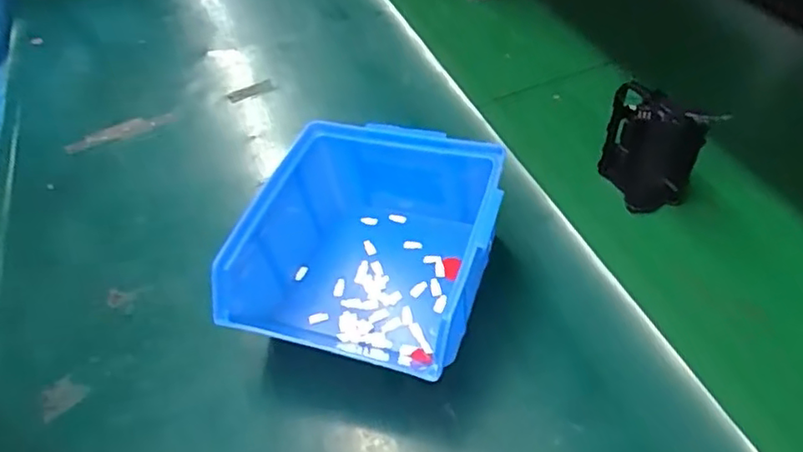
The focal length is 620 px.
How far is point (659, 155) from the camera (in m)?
0.372
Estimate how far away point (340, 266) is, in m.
0.306
